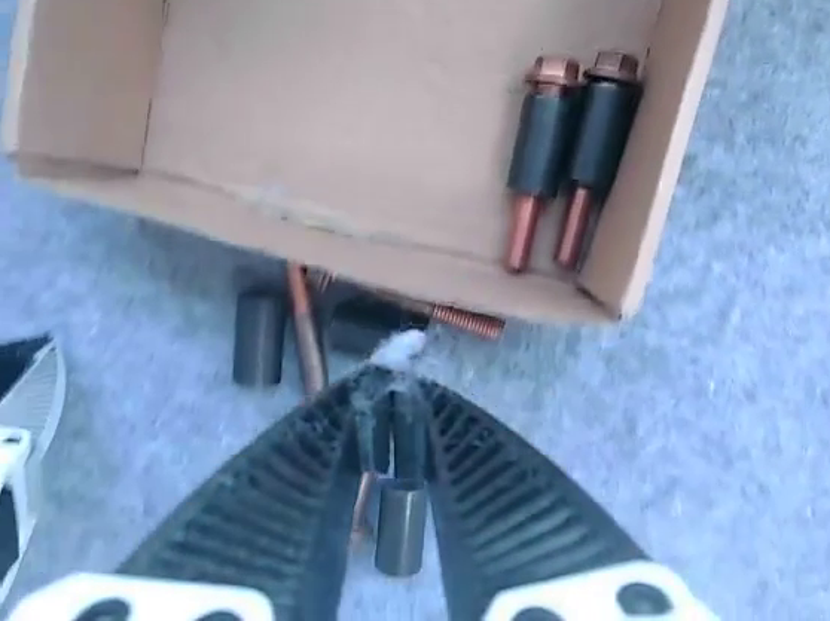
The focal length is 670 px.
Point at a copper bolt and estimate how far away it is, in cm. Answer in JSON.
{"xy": [582, 201], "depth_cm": 23.8}
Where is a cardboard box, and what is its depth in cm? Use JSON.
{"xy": [287, 82], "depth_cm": 25.4}
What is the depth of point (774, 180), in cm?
24.4
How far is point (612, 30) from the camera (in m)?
0.24
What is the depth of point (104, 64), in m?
0.23
